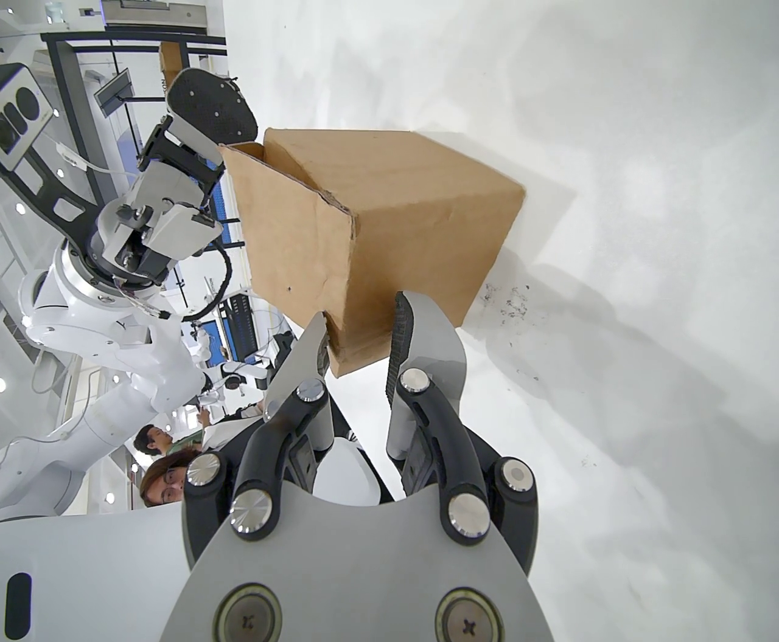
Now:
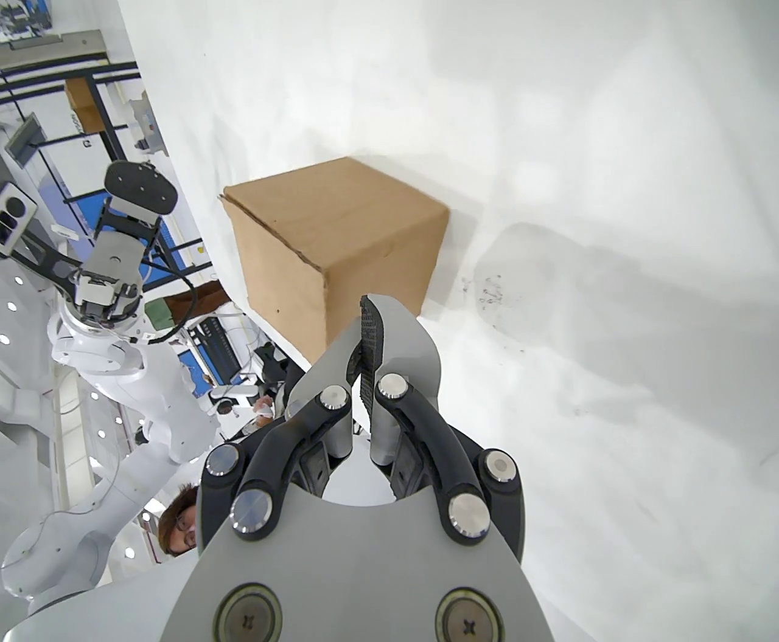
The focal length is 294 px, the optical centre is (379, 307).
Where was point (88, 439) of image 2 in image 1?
[102, 381]
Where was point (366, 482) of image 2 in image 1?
[344, 487]
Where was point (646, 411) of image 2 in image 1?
[677, 476]
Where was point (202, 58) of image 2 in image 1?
[282, 28]
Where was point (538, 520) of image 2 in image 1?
hidden
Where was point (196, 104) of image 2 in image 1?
[269, 75]
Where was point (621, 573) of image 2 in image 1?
out of view
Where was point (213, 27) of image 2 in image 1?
out of view
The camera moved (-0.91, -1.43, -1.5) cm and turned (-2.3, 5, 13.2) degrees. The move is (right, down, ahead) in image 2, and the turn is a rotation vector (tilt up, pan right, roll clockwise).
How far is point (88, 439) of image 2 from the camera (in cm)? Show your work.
Same point in image 1: (102, 381)
Lens distortion: too large to triangulate
Depth ≈ 349.2 cm
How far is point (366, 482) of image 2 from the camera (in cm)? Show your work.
Same point in image 1: (344, 487)
Lens distortion: small
Corrected for the turn = (344, 487) rotated by (2.3, -5, -13.2) degrees = (359, 479)
Parallax in x = 359 − 366 = -7 px, too small to triangulate
Depth ≈ 46.8 cm
